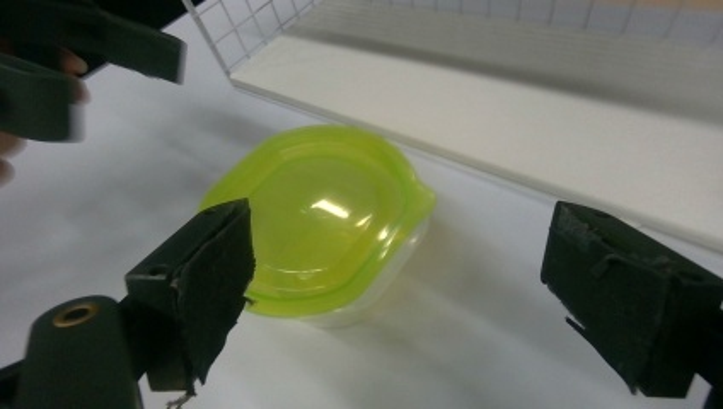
Input: Find the depth of the container at (319, 220).
Output: 17.0 cm
Input: From this vantage point, how far off is the spot at (50, 41)?
Output: 18.3 cm
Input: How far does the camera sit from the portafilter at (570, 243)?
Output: no portafilter visible
